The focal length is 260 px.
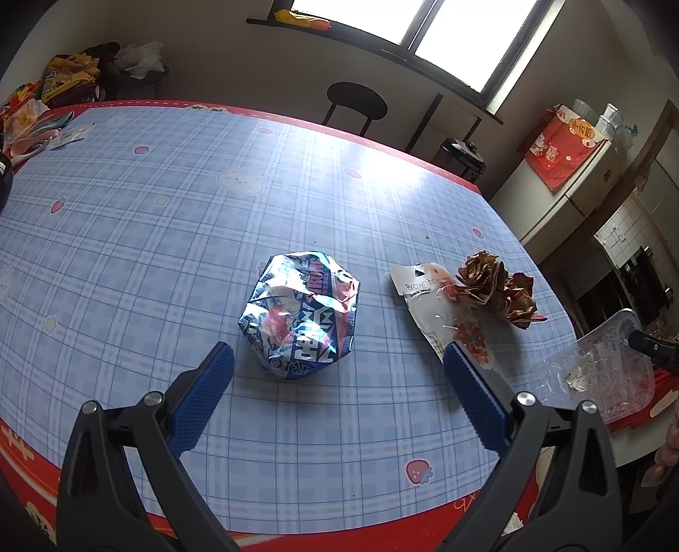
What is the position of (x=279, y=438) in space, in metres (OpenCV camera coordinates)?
(-0.045, 0.124, 0.164)

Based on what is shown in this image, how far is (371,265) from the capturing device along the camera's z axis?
304mm

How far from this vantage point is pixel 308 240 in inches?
11.47

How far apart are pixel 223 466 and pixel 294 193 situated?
31.4 cm

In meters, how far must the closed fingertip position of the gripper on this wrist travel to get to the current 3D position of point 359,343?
0.11

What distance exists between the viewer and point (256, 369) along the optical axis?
7.49 inches

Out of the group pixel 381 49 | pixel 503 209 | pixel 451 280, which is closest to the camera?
pixel 451 280

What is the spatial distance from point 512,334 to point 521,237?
4.870ft

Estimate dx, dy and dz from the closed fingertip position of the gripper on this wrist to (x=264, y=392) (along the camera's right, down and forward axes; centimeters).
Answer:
(-5.8, 5.8, 5.1)

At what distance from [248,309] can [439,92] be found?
4.942 ft

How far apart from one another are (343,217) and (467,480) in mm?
347

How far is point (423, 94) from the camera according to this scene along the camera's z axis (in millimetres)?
1123

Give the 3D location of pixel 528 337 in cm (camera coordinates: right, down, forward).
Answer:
(30.9, 10.8, 33.8)

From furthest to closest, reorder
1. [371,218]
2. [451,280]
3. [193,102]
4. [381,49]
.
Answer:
[381,49], [193,102], [371,218], [451,280]

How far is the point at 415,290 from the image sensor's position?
0.967 ft

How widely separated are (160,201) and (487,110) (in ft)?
6.11

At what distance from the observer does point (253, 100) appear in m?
1.01

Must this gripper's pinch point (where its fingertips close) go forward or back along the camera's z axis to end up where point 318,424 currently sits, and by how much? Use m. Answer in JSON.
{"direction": "forward", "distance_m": 0.050}

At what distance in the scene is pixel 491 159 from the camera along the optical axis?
1.52 metres

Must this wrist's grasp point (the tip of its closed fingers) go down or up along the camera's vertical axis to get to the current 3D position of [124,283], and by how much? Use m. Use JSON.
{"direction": "up", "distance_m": 0.024}

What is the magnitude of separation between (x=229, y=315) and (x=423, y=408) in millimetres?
198

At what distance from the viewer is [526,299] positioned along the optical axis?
0.29m

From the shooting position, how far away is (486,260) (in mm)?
287

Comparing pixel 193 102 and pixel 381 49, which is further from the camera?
pixel 381 49

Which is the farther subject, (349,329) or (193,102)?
(193,102)

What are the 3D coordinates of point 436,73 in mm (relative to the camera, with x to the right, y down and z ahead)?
(555, -1149, 1114)

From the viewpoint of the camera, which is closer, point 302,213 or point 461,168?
point 302,213
